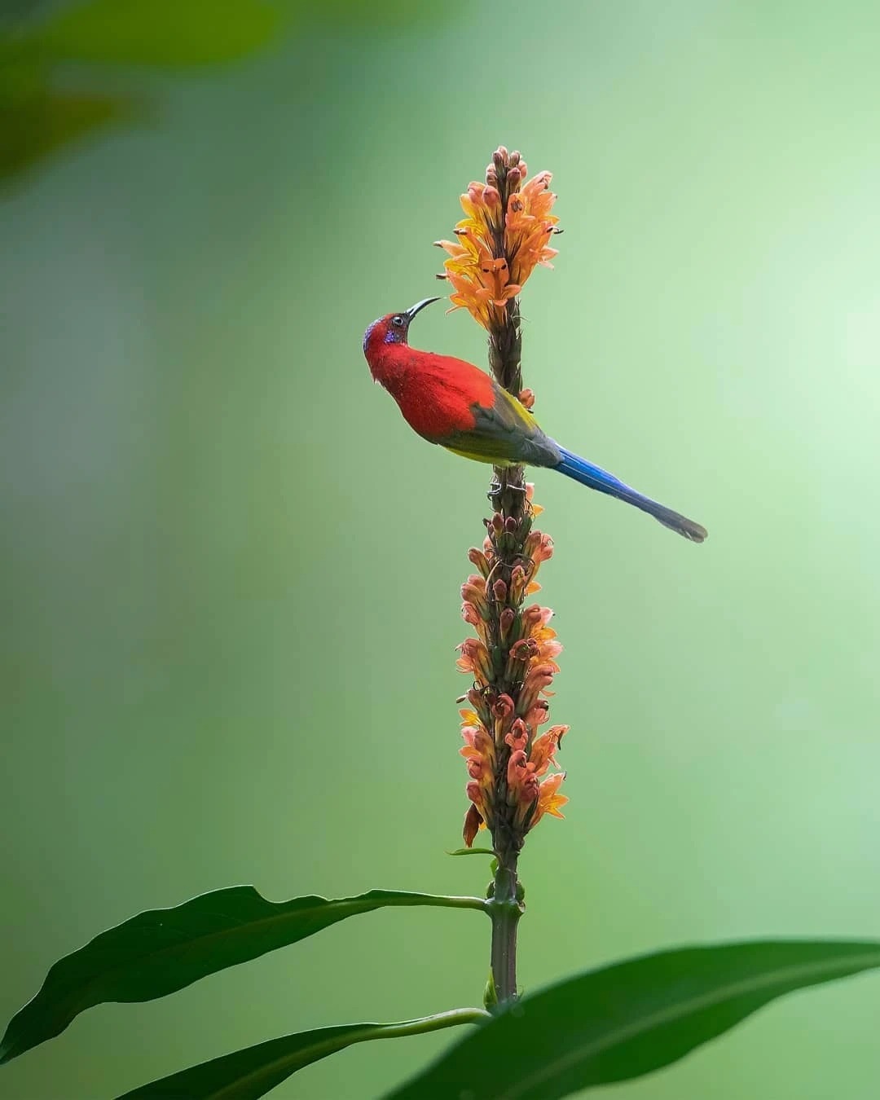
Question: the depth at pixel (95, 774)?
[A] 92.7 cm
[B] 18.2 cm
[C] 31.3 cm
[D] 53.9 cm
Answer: [D] 53.9 cm

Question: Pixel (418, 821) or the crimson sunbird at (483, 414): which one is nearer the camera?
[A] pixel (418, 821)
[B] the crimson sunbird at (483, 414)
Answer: [B] the crimson sunbird at (483, 414)

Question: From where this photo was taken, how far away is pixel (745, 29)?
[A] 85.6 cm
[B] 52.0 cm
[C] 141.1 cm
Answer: [B] 52.0 cm

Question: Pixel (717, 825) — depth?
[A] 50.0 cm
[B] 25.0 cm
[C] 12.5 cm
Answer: [A] 50.0 cm

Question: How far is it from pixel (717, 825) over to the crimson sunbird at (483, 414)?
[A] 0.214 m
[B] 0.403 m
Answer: [A] 0.214 m

